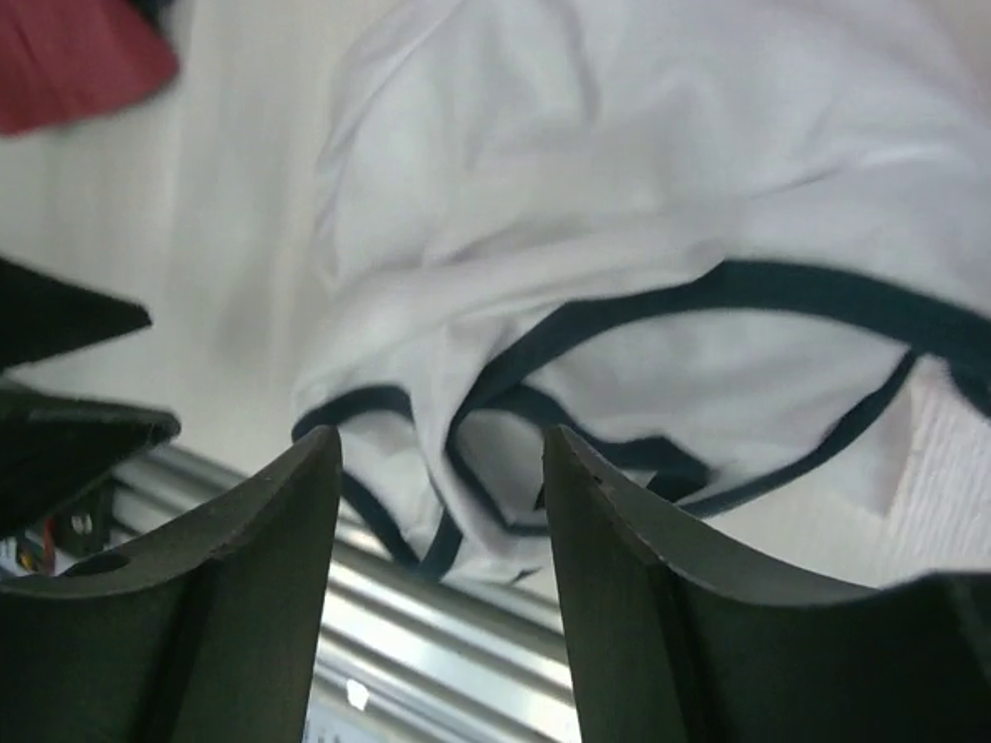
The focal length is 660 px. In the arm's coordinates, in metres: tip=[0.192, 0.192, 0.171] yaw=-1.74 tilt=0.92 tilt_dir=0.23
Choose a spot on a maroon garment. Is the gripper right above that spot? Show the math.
Maroon garment: pixel (45, 44)
Where the gripper would land: (583, 387)
Error right in the picture: about -0.319 m
Error up in the picture: about 0.185 m
Picture right, in the arm's axes = (cos(yaw), sin(yaw)) = (cos(-1.74), sin(-1.74)) = (-0.168, -0.986)
Picture up, in the arm's axes = (-sin(yaw), cos(yaw)) = (0.986, -0.168)
Move = error right * picture right + error up * picture up = -0.319 * (-0.168, -0.986) + 0.185 * (0.986, -0.168) = (0.236, 0.283) m
New position = tip + move = (0.192, 0.192) + (0.236, 0.283) = (0.428, 0.475) m
Distance to move = sqrt(0.236^2 + 0.283^2) = 0.368 m
Lined up (within 0.02 m)? 0.368 >= 0.02, so no
